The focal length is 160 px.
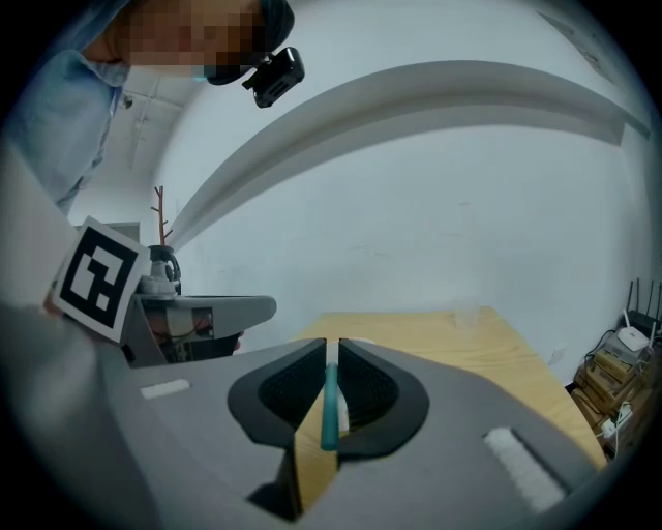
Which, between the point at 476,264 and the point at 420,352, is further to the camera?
the point at 476,264

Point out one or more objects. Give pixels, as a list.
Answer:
- straw (329,405)

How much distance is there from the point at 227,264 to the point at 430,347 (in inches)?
40.86

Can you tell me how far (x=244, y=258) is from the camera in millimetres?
757

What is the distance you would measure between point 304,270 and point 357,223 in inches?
10.66

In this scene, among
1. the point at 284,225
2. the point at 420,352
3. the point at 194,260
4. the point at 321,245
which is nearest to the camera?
the point at 420,352

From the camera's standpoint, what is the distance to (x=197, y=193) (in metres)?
0.691

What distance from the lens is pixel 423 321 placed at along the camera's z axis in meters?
0.393

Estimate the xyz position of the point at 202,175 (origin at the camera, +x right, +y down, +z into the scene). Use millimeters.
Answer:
(-717, -481, 649)

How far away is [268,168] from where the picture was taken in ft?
2.027

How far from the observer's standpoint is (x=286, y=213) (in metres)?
0.606

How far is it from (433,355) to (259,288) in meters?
0.753

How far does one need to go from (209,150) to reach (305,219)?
72.7 cm

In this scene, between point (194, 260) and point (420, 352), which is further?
point (194, 260)

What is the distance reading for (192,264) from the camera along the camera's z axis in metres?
1.111

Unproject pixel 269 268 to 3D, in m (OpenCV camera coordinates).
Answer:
(-0.287, 0.028, 0.686)

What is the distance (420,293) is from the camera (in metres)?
0.439

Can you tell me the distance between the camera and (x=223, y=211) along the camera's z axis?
0.799 metres
